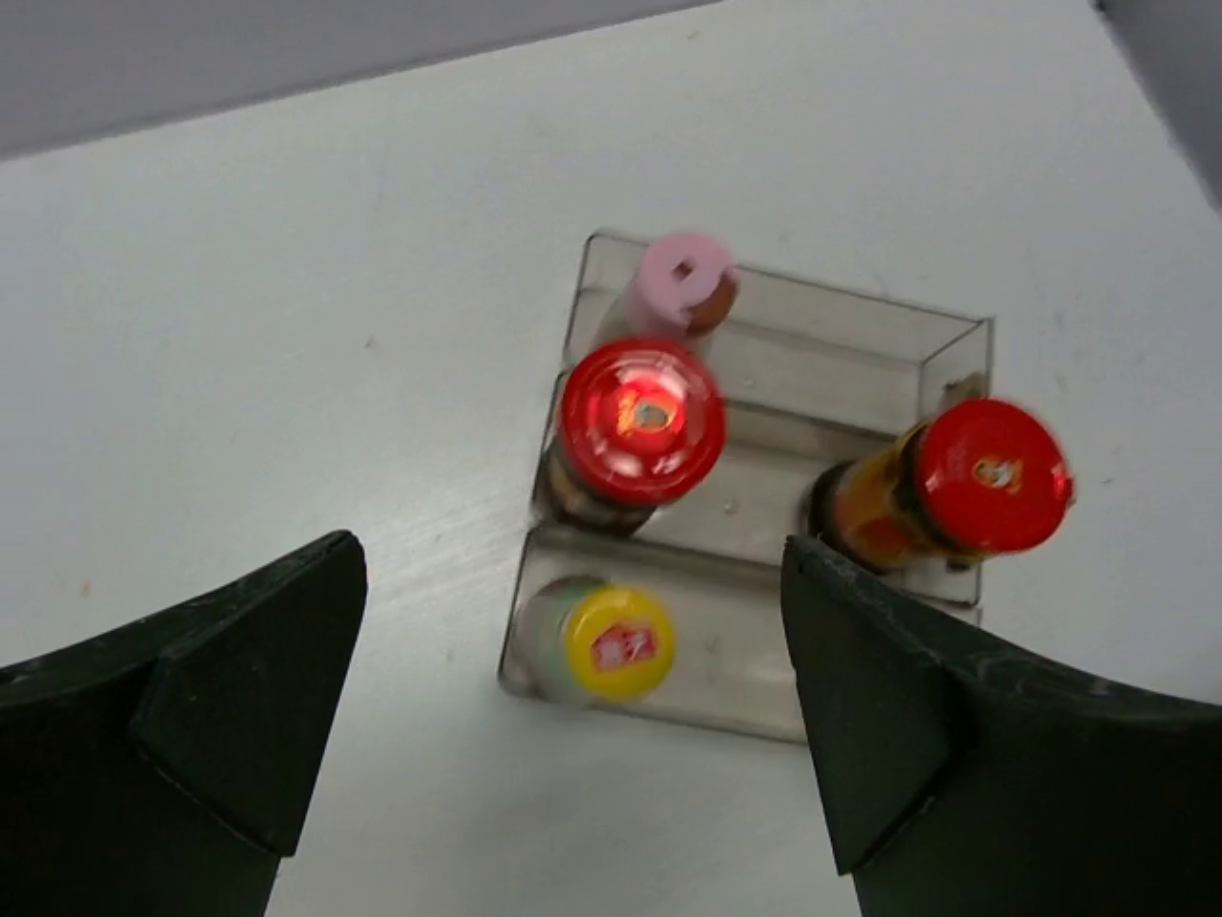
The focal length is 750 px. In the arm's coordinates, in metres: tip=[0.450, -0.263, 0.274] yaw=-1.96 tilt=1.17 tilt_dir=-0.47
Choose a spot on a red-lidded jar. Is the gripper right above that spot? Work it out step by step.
Red-lidded jar: at (638, 438)
Spot straight below the gripper: (504, 632)
Offset right in the picture ≈ 0.042 m
Offset up in the picture ≈ 0.064 m
Picture right, in the arm's axes = (cos(yaw), sin(yaw)) = (cos(-1.96), sin(-1.96)) = (-0.379, -0.925)
Picture up, in the arm's axes = (-sin(yaw), cos(yaw)) = (0.925, -0.379)
Move = offset right · picture right + offset up · picture up = 0.042 · (-0.379, -0.925) + 0.064 · (0.925, -0.379) = (0.043, -0.063) m
Target = tip + move = (0.450, -0.263) + (0.043, -0.063) = (0.493, -0.326) m
Length of the move = √(0.043² + (-0.063)²) = 0.076 m
Lined up (within 0.02 m)? 0.076 ≥ 0.02, so no
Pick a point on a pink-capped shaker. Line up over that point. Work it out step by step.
Pink-capped shaker: at (680, 295)
Spot straight below the gripper: (504, 632)
Offset right in the picture ≈ 0.068 m
Offset up in the picture ≈ 0.140 m
Picture right, in the arm's axes = (cos(yaw), sin(yaw)) = (cos(-1.96), sin(-1.96)) = (-0.379, -0.925)
Picture up, in the arm's axes = (-sin(yaw), cos(yaw)) = (0.925, -0.379)
Move = offset right · picture right + offset up · picture up = 0.068 · (-0.379, -0.925) + 0.140 · (0.925, -0.379) = (0.104, -0.116) m
Target = tip + move = (0.450, -0.263) + (0.104, -0.116) = (0.554, -0.379) m
Length of the move = √(0.104² + (-0.116)²) = 0.156 m
Lined up before the move (within 0.02 m)? 0.156 ≥ 0.02, so no
